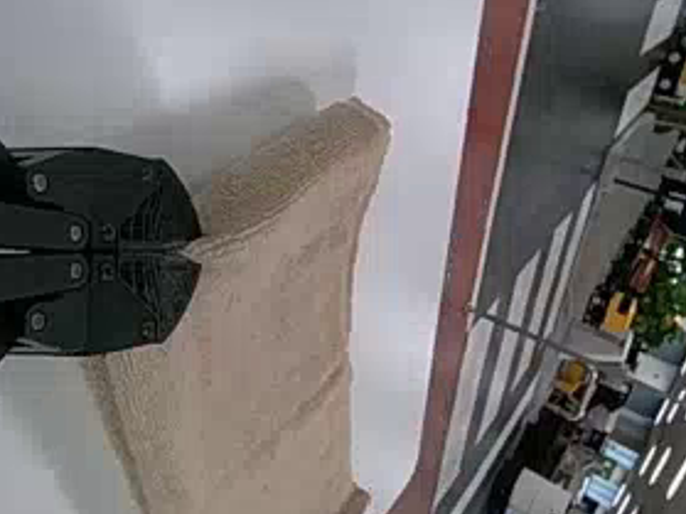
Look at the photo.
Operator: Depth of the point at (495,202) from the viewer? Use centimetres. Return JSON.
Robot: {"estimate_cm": 327.2}
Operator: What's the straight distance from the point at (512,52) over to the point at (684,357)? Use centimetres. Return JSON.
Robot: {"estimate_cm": 1217.8}
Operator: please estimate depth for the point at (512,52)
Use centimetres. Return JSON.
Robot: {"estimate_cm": 261.4}
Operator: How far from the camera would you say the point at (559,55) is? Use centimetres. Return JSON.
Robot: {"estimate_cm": 325.7}
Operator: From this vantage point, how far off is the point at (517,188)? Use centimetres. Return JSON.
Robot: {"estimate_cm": 352.8}
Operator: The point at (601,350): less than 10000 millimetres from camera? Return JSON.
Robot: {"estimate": true}
